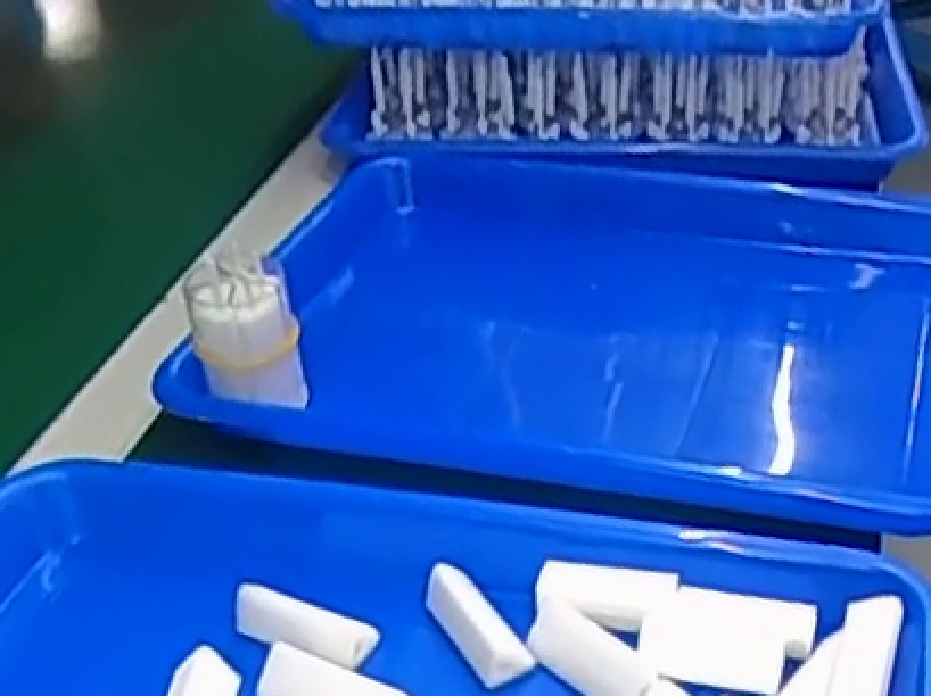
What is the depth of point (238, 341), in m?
0.514
